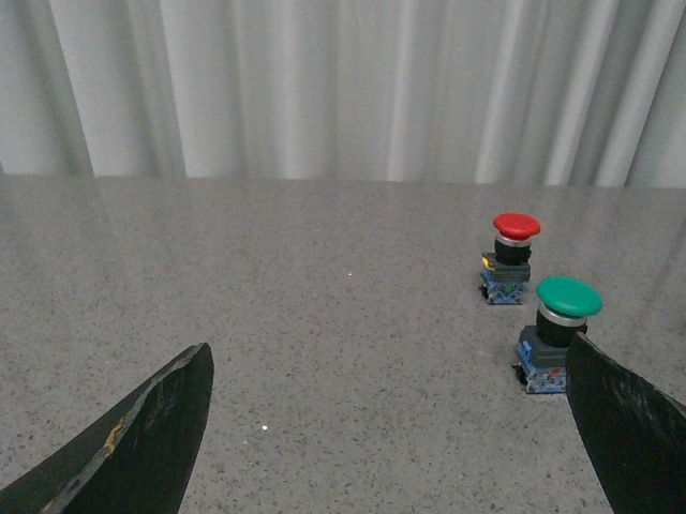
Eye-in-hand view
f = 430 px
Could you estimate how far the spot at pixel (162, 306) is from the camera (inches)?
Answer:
14.9
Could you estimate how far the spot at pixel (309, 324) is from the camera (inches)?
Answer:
14.1
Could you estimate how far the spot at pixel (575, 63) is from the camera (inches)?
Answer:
23.7
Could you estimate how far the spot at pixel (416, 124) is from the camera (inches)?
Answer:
25.5
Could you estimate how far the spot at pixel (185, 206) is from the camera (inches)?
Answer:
23.2
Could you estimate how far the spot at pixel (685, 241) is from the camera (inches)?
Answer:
19.8
